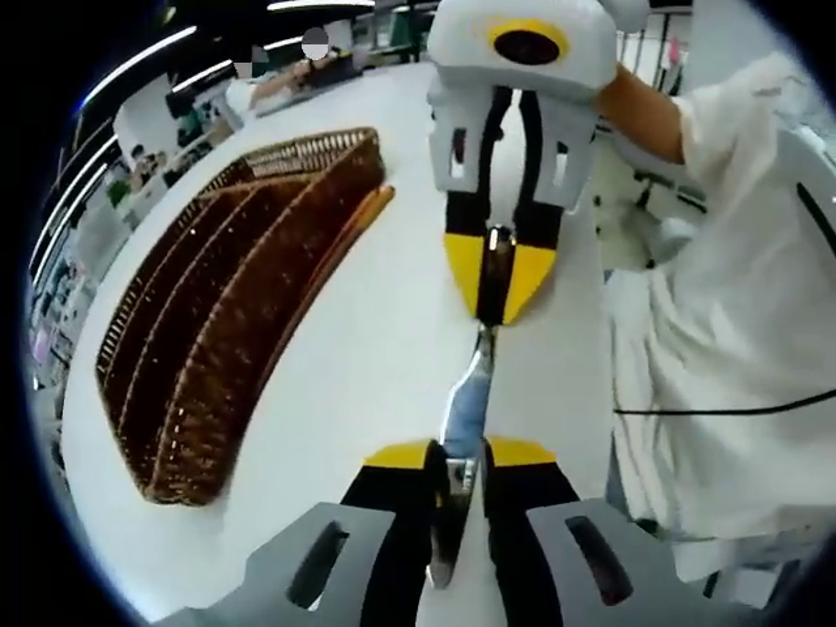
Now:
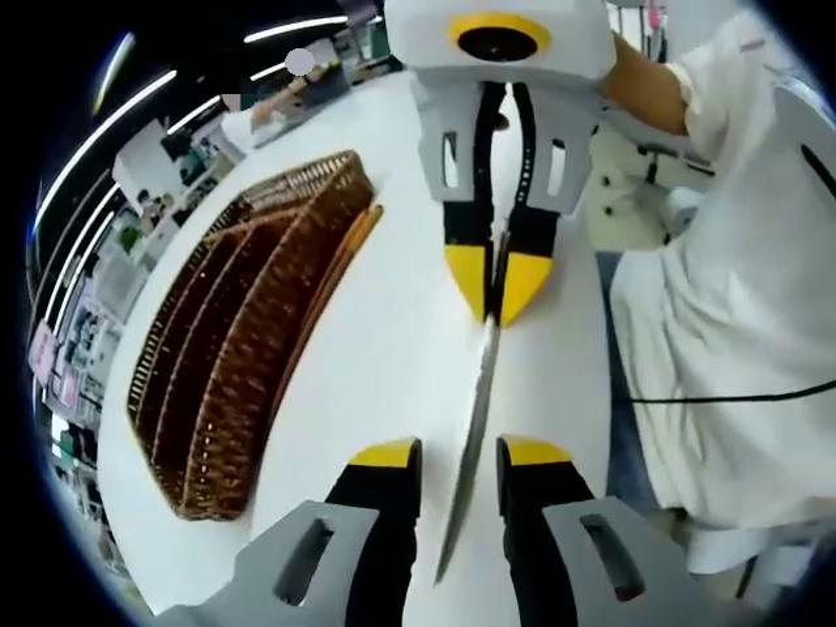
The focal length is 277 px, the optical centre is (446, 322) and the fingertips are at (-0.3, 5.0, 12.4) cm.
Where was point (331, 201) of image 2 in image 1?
[344, 174]
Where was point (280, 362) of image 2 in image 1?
[271, 335]
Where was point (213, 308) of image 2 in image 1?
[202, 268]
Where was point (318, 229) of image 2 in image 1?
[327, 199]
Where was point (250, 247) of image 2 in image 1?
[248, 209]
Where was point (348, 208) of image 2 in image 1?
[360, 184]
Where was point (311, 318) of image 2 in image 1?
[310, 292]
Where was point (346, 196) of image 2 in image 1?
[360, 171]
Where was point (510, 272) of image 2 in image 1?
[516, 264]
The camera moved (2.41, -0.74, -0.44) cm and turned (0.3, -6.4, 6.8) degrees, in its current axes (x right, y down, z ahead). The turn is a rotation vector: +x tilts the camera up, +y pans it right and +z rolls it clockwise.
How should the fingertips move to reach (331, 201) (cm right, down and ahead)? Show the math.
In image 1: (344, 174)
Lens distortion: large, but it mostly cancels out here
Corrected for the turn = (344, 174) rotated by (-0.3, 6.4, -6.8) degrees = (362, 192)
Shift in x = 362 - 331 = 31 px
Pixels from centre = 362 - 446 = -84 px
Depth = (focal length × move right - pixels from centre × move ahead) / shift = (277 × 2.41 - (-84) × (-0.44)) / 31 = (667.57 - 36.96) / 31 = 630.61 / 31 = 20.3 cm
Right of the camera ≈ -9.7 cm
Down from the camera ≈ -10.2 cm
Offset = (right, down, depth) - fingertips = (-9.7, -10.2, 20.3) - (-0.3, 5.0, 12.4) = (-9.4, -15.2, 7.9) cm
Between the fingers? no
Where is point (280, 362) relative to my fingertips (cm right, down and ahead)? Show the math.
In image 1: (271, 335)
Lens distortion: large, but it mostly cancels out here
Corrected for the turn = (271, 335) rotated by (-0.3, 6.4, -6.8) degrees = (314, 353)
Shift in x = 314 - 280 = 34 px
Pixels from centre = 314 - 446 = -132 px
Depth = (focal length × move right - pixels from centre × move ahead) / shift = (277 × 2.41 - (-132) × (-0.44)) / 34 = (667.57 - 58.08) / 34 = 609.49 / 34 = 17.9 cm
Right of the camera ≈ -12.4 cm
Down from the camera ≈ 3.0 cm
Offset = (right, down, depth) - fingertips = (-12.4, 3.0, 17.9) - (-0.3, 5.0, 12.4) = (-12.1, -2.0, 5.5) cm
Between the fingers? no
